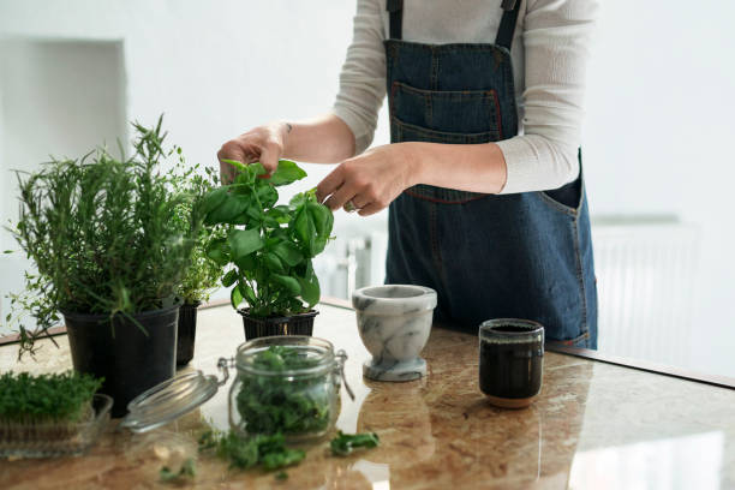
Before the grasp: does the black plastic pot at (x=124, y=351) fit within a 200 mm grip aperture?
Yes

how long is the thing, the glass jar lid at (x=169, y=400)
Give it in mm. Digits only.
107

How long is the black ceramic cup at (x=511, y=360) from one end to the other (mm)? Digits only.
95

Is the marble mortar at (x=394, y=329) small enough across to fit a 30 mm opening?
No

